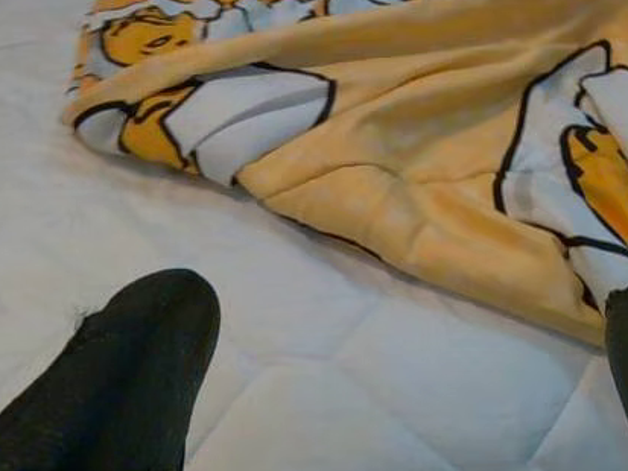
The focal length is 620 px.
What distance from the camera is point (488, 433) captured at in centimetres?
29.9

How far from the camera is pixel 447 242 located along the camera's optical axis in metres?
0.34

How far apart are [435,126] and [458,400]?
17.9 cm

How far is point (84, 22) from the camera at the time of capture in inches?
28.64

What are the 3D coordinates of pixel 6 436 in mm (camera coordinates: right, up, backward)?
(-30, -20, -62)

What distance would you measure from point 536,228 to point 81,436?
0.30 metres

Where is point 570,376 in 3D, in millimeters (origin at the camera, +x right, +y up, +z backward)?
(129, -71, -303)

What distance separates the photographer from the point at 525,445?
29.6 cm

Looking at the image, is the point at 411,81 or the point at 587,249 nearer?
the point at 587,249

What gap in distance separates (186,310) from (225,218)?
0.33 metres

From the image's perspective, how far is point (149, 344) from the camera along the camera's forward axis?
0.08 m

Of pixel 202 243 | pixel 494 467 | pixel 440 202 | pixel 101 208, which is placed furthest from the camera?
pixel 101 208

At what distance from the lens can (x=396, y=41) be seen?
435mm

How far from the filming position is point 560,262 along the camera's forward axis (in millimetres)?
306

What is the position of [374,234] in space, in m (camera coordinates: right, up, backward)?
(0.034, 0.000, -0.349)

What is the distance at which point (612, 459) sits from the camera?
29.2 cm

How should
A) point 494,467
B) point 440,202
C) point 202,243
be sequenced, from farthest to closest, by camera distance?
point 202,243 → point 440,202 → point 494,467

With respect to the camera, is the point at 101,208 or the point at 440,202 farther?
the point at 101,208

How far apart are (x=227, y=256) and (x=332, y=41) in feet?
0.55

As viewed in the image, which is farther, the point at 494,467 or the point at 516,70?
the point at 516,70

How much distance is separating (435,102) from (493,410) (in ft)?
0.66

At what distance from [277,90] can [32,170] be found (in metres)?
0.22

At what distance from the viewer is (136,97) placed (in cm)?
44.5
